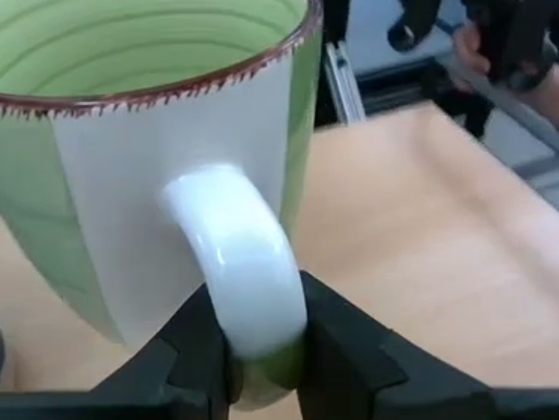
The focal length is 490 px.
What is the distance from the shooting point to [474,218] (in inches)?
10.78

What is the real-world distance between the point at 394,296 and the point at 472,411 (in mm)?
205

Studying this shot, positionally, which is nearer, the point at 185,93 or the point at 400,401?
the point at 400,401

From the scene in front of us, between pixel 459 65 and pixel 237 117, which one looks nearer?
pixel 237 117

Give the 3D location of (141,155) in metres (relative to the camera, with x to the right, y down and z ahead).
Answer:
(-0.024, -0.009, 0.081)

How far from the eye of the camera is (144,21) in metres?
0.14

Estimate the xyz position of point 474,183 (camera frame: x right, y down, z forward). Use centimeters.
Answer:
(10.8, -1.5, 29.1)

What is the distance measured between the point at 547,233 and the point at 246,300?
0.774 feet

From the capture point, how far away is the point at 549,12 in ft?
1.44

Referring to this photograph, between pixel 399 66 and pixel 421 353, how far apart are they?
552 mm

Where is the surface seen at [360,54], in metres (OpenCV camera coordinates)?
(0.090, -0.178, 0.575)

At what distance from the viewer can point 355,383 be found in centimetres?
6.6

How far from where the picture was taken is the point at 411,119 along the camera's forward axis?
13.05 inches

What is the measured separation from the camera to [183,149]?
0.08 meters

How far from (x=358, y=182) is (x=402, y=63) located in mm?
339

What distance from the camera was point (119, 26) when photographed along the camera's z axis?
14.1cm

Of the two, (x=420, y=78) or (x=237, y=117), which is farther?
(x=420, y=78)

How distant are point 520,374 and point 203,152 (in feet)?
0.62

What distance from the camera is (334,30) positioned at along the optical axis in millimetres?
487

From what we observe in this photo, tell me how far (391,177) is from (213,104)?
0.23m

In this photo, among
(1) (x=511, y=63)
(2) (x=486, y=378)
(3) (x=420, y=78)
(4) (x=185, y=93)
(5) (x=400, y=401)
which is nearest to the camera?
(5) (x=400, y=401)

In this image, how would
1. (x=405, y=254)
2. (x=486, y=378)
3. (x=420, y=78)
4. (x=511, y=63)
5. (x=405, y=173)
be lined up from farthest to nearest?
(x=420, y=78) > (x=511, y=63) > (x=405, y=173) > (x=405, y=254) > (x=486, y=378)

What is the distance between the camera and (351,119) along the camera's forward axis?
49.2 cm
